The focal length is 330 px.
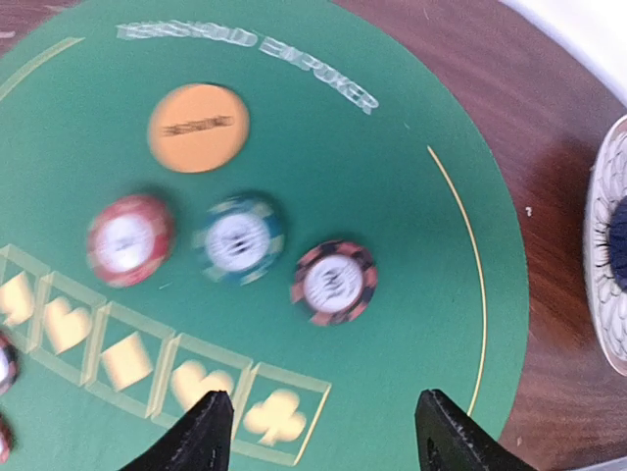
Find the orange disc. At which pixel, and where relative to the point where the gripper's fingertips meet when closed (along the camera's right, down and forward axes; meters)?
(198,126), offset (-0.066, -0.112, 0.071)

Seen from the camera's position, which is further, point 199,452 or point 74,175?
point 74,175

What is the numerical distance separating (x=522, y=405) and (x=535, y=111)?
0.698ft

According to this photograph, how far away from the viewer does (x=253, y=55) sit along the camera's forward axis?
16.9 cm

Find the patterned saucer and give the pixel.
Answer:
(607, 275)

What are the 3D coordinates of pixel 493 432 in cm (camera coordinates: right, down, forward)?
(12.3, 14.0, 18.3)

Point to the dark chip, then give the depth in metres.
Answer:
[334, 282], 0.161 metres

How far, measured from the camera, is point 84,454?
5.94 inches

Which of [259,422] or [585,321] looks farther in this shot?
[585,321]

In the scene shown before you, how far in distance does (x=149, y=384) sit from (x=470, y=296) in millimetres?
193

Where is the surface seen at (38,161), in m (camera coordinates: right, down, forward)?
(-0.174, -0.045, 0.152)

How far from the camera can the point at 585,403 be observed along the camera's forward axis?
0.645 feet

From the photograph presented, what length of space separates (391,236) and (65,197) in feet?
0.62

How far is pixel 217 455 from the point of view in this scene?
0.274 ft

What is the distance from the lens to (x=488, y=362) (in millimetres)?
182

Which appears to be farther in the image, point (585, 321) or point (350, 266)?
point (585, 321)

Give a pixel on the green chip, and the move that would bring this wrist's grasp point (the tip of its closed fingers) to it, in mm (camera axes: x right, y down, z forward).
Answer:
(238,238), offset (-40, -52, 64)

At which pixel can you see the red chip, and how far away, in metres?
(130,238), 0.144 metres

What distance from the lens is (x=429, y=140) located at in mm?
179

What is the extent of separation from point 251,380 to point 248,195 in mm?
98

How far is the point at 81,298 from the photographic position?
15.5 cm

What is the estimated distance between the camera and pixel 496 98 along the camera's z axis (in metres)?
0.19
